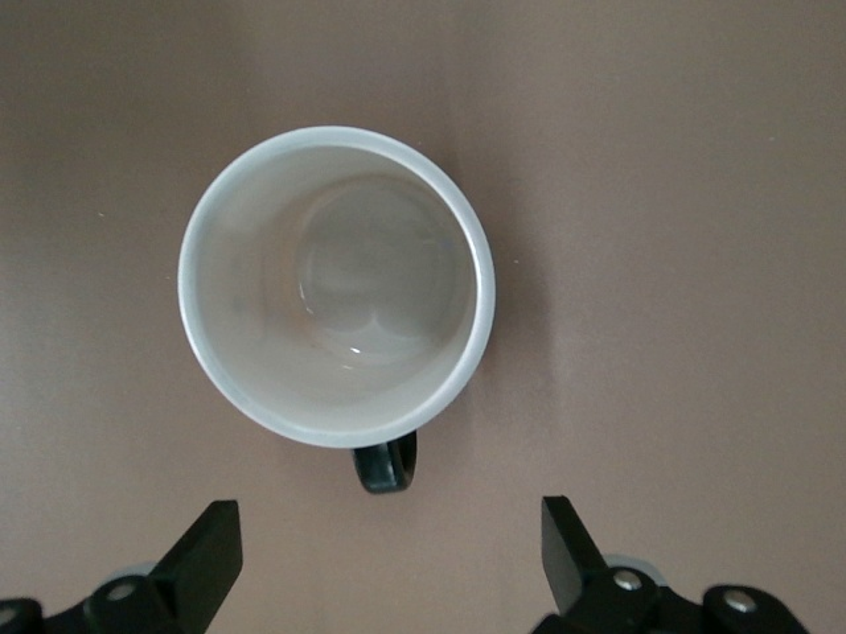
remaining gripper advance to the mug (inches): 3.1
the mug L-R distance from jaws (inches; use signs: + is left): 1.1
